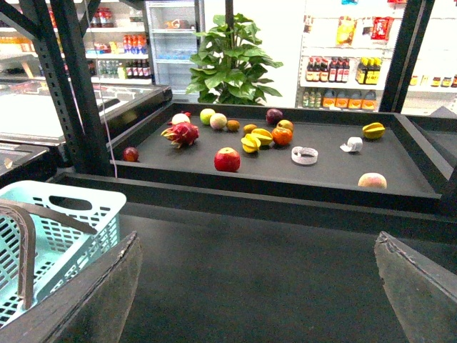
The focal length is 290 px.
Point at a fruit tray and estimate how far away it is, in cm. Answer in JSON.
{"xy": [416, 173], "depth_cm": 98.1}
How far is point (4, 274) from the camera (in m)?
0.536
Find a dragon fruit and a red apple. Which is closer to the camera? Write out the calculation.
Dragon fruit: at (181, 133), depth ≈ 118.2 cm
Red apple: at (227, 160), depth ≈ 99.4 cm
Compare the depths: 99.4 < 118.2
Closer to the camera: red apple
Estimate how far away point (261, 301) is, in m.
0.578
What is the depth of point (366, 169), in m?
1.013
